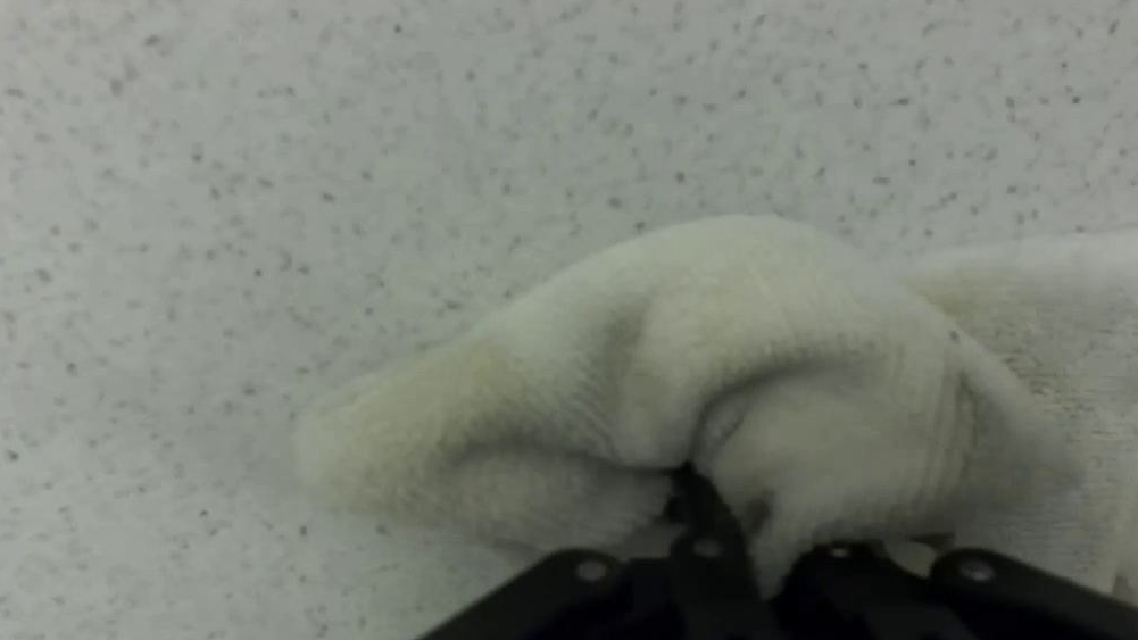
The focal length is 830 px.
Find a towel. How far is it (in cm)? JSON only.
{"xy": [745, 323], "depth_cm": 13.6}
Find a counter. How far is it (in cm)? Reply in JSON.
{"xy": [119, 280], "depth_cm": 14.9}
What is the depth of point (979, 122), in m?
0.148
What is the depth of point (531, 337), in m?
0.144
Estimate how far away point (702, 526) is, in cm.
13.6
